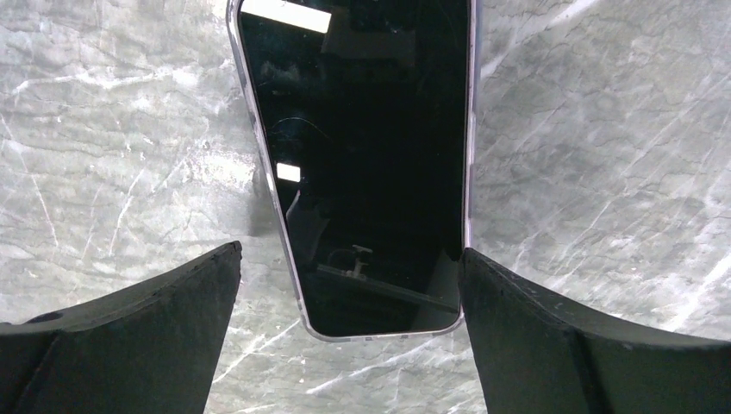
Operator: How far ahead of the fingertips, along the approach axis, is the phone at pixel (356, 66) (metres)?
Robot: 0.029 metres
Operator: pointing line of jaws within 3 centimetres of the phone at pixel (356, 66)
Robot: nope
